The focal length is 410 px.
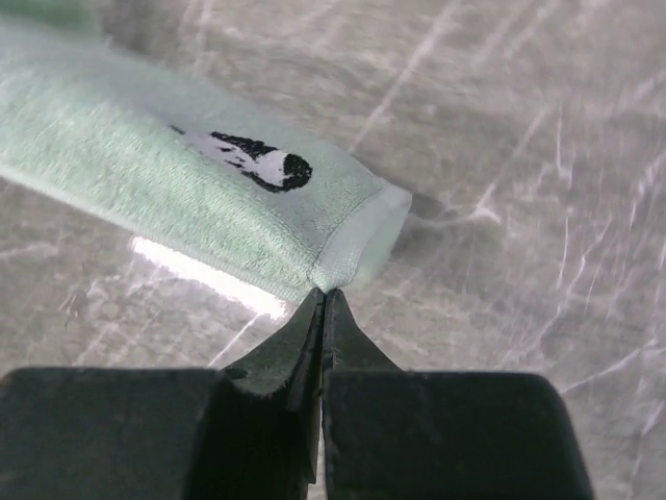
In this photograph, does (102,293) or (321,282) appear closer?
(321,282)

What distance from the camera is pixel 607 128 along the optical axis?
320 mm

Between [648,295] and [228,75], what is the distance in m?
0.406

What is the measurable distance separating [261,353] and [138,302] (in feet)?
1.241

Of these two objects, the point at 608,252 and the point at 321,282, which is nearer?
the point at 321,282

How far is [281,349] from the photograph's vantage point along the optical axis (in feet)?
0.295

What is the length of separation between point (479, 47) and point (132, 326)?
418 millimetres

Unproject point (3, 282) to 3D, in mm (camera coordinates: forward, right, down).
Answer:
(444, -371, 38)

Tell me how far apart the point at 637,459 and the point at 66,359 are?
558mm

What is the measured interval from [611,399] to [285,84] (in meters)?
0.389

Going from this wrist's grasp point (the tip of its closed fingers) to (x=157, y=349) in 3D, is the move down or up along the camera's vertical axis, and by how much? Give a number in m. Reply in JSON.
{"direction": "down", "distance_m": 0.085}

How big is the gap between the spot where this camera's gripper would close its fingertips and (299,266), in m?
0.016

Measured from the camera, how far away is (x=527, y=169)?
13.15 inches

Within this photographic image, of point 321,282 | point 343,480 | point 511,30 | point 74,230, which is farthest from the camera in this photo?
point 74,230

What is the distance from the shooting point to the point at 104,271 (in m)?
0.419

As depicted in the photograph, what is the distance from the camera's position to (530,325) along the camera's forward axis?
34.5cm

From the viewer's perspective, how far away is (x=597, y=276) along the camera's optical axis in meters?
0.332

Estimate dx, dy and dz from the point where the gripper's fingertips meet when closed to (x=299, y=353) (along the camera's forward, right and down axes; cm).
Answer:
(-6.1, -0.4, 0.4)

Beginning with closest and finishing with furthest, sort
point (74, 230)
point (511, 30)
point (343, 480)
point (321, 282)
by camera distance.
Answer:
point (343, 480)
point (321, 282)
point (511, 30)
point (74, 230)

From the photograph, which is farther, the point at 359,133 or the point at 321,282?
the point at 359,133

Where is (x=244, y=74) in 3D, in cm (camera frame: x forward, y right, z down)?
(37.1, -8.9, -15.8)

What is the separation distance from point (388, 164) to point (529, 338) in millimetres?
191

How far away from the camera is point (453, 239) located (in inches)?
13.80

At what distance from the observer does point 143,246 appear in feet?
1.336

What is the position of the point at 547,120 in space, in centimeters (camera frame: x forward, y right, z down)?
(32.7, 16.7, -10.3)

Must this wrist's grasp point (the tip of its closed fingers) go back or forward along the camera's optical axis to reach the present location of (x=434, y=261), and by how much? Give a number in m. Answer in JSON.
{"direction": "forward", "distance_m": 0.206}

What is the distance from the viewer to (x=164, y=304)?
16.10 inches
